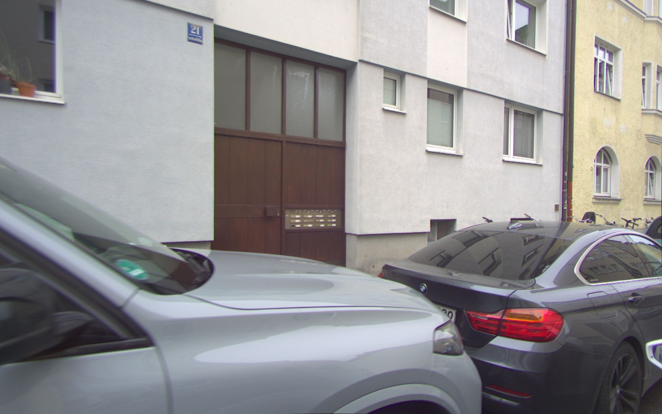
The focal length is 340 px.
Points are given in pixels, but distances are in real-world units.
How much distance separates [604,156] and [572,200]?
306cm

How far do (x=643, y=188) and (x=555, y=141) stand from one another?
721cm

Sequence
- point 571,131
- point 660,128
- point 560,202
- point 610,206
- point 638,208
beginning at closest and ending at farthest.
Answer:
point 560,202 → point 571,131 → point 610,206 → point 638,208 → point 660,128

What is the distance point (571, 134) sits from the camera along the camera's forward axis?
33.2 ft

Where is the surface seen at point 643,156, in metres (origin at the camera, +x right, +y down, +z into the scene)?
(11.96, -1.98, 13.08)

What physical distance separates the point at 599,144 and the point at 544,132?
141 inches

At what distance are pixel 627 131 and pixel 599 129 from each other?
81.3 inches

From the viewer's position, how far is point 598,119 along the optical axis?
10.9m

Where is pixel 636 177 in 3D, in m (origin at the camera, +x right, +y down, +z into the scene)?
(11.13, -1.14, 12.47)

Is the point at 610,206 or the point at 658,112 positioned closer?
the point at 610,206

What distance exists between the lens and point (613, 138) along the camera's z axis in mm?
11485

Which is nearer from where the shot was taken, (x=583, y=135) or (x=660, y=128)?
(x=583, y=135)

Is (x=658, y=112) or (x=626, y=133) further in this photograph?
(x=658, y=112)

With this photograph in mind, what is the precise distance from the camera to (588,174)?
1073 cm

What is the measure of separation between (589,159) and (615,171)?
5.95 feet

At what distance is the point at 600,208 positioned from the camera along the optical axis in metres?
11.1

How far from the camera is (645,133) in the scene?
12626 mm

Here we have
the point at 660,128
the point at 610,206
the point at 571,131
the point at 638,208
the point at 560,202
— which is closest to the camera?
the point at 560,202

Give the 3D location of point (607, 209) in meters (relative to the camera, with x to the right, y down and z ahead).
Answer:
(9.15, 0.01, 11.35)

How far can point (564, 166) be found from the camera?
9.84 meters

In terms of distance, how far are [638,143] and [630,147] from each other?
70cm

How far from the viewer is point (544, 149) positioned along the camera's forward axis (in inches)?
365

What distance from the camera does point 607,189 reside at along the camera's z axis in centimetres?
1171
